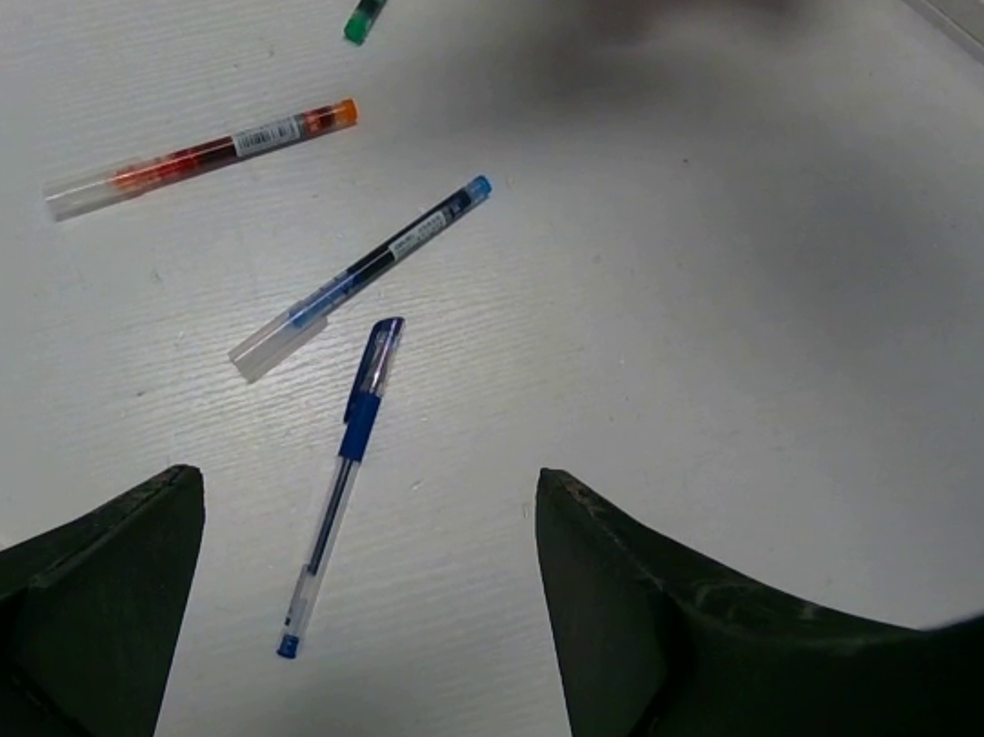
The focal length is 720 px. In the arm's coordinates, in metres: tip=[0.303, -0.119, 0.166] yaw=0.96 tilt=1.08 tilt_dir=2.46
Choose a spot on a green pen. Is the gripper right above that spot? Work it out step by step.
Green pen: at (359, 31)
Spot straight below the gripper: (333, 513)
Gap right in the image ≈ 0.007 m
Gap up in the image ≈ 0.223 m
Image right, in the arm's axes = (cos(yaw), sin(yaw)) = (cos(0.96), sin(0.96)) = (0.574, 0.819)
Image up, in the arm's axes = (-sin(yaw), cos(yaw)) = (-0.819, 0.574)
Move = gap right × image right + gap up × image up = 0.007 × (0.574, 0.819) + 0.223 × (-0.819, 0.574) = (-0.179, 0.134) m
Target = tip + move = (0.303, -0.119) + (-0.179, 0.134) = (0.124, 0.015) m
Length of the move = √((-0.179)² + 0.134²) = 0.224 m
Lined up (within 0.02 m)? 0.224 ≥ 0.02, so no
